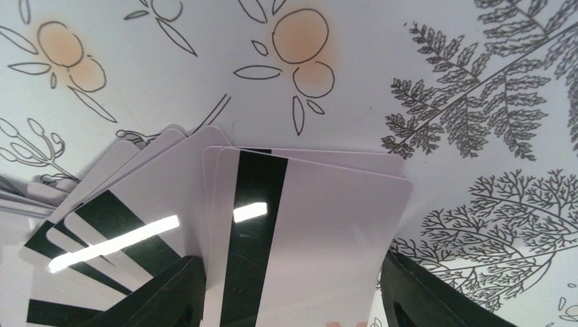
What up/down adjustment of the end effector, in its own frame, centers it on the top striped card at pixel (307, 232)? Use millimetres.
According to the wrist camera, the top striped card at pixel (307, 232) sits relative to the claw's center line at 15 mm up.

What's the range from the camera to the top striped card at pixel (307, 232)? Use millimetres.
The image puts the top striped card at pixel (307, 232) at a depth of 90 mm.

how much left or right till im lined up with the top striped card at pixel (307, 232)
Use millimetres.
With respect to the gripper tips, the lateral displacement of the top striped card at pixel (307, 232) is 3 mm to the right.

